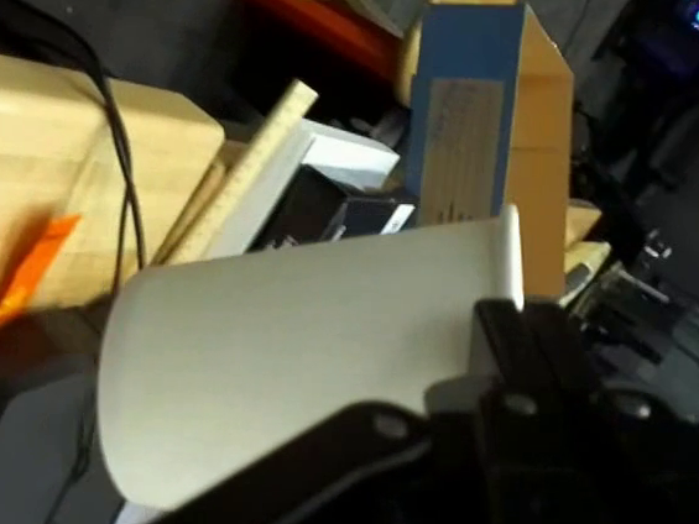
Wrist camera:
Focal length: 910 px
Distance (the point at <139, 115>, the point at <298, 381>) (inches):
11.3
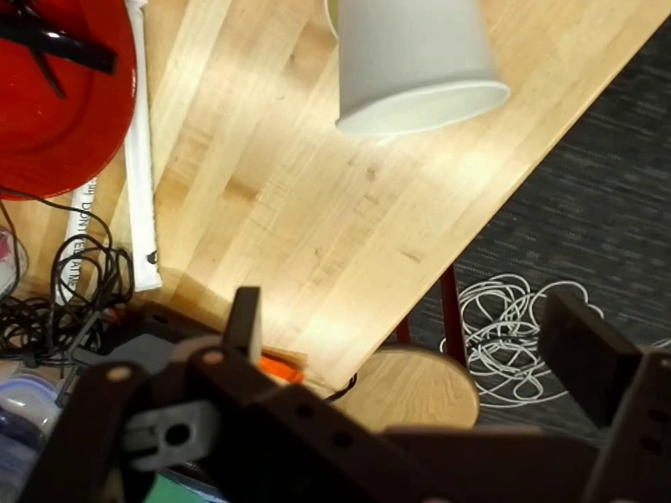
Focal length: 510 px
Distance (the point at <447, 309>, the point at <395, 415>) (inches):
12.2
